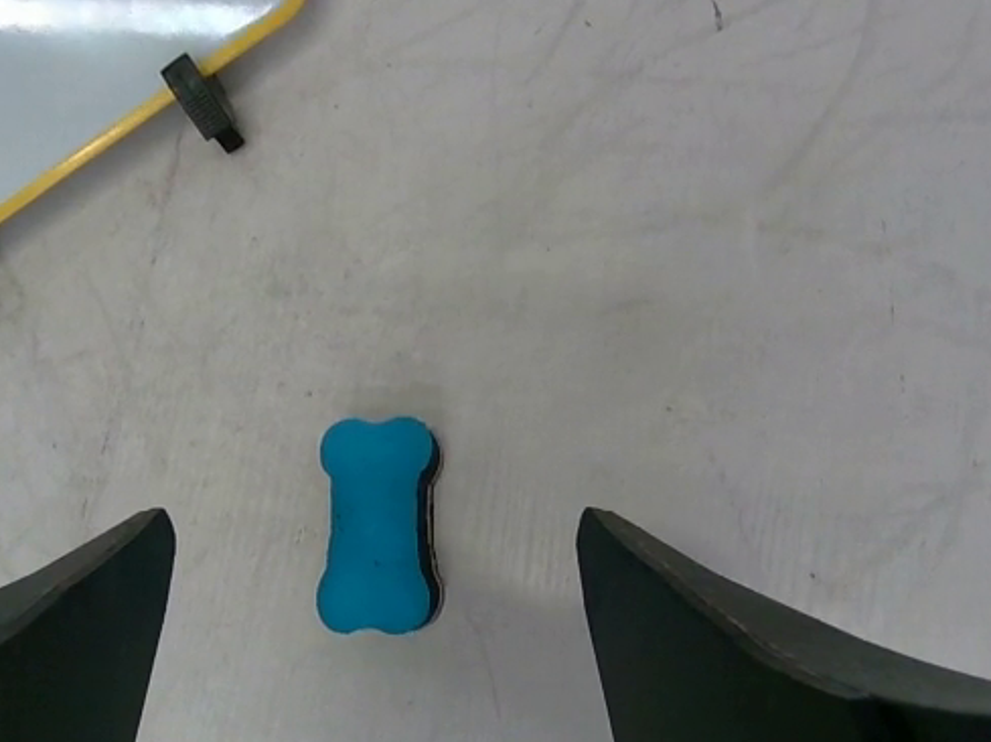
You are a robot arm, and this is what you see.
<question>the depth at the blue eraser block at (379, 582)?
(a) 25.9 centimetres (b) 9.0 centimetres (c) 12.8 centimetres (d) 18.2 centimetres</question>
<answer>a</answer>
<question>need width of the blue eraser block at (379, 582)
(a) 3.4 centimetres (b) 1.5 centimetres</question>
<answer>a</answer>
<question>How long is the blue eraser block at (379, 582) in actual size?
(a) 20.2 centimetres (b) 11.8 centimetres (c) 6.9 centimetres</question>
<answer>c</answer>
